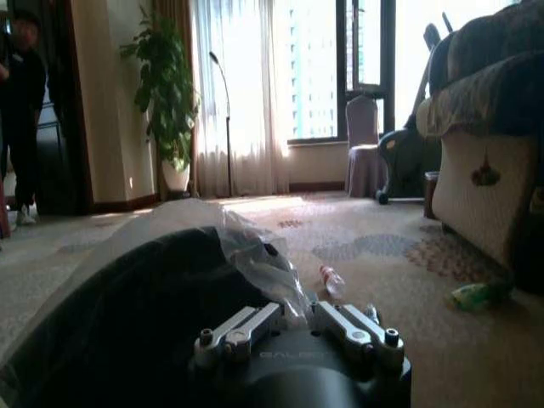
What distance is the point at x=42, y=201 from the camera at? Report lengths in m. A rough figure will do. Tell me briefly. In this image, the depth of the point at x=42, y=201 is roughly 3.2 m.
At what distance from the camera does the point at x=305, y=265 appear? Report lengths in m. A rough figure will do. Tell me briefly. The distance between the lens and the point at x=305, y=265 is 1.4 m.
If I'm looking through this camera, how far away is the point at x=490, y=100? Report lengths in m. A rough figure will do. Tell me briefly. The camera is separated from the point at x=490, y=100 by 1.0 m.
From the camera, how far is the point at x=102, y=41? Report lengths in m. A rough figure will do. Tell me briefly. The estimated depth of the point at x=102, y=41 from the camera is 2.9 m.
